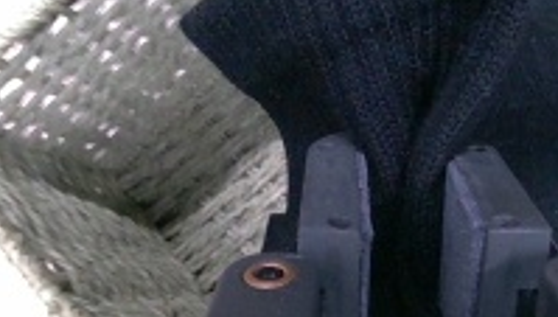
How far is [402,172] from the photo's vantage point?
0.11 metres

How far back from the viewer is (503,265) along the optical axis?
8.0 cm

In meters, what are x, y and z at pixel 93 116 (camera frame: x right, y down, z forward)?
(-0.070, -0.016, 0.245)

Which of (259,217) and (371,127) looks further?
(259,217)

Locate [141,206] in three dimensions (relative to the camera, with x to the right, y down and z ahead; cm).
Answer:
(-6.2, 2.2, 28.8)

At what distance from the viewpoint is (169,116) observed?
286 mm

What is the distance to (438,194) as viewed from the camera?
10.0cm

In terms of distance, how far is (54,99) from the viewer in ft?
0.72

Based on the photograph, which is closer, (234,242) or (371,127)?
(371,127)

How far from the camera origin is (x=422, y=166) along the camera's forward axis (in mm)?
101

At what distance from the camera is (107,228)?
0.24 metres

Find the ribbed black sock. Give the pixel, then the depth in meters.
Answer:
(422, 29), 0.104 meters

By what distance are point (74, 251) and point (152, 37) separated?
3.20 inches

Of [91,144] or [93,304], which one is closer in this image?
[93,304]

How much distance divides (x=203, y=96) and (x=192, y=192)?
0.146 ft

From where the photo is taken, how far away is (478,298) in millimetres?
82

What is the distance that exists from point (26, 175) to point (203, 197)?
0.09m
